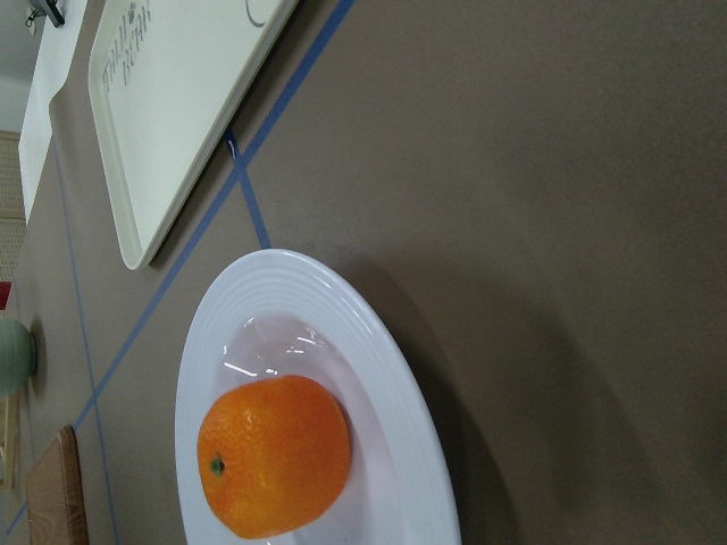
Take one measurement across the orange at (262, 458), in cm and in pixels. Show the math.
True size ≈ 6.8 cm
Edges: (200, 474), (349, 437)
Size in pixels = √((349 - 200)² + (474 - 437)²) = 154 px
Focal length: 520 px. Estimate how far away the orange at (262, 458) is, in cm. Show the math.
Depth = focal length × true size / size in pixels = 520 × 6.8 / 154 = 23.0 cm
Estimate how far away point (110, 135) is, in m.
0.523
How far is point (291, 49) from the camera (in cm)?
29.3
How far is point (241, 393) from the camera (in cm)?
23.9
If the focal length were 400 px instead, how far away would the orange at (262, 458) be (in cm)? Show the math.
Depth = focal length × true size / size in pixels = 400 × 6.8 / 154 = 17.7 cm
